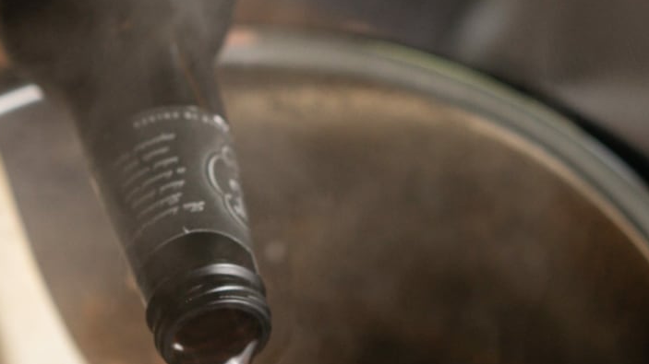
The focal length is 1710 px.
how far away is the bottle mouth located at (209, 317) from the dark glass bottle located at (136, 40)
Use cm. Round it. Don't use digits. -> Eight centimetres.
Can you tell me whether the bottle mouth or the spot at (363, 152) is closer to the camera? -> The bottle mouth.
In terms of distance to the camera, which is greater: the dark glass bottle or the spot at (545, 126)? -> The spot at (545, 126).
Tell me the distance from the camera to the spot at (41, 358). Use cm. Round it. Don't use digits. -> Fifty-two centimetres.
